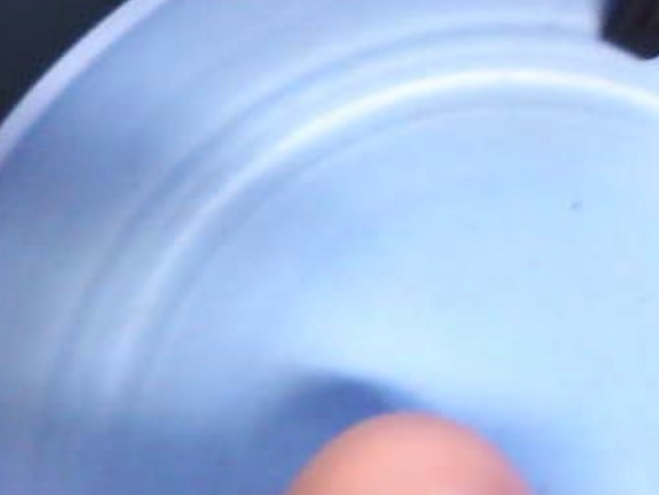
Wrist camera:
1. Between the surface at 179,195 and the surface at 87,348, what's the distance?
3.4 centimeters
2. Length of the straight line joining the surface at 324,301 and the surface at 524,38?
6.7 centimeters
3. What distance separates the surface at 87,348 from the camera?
16.9 centimeters
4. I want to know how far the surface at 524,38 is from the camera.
18.2 centimeters
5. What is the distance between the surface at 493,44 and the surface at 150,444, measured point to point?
10.4 centimeters
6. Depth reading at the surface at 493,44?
18.2 centimeters
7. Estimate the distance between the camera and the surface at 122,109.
16.7 centimeters
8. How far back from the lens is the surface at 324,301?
17.7 centimeters
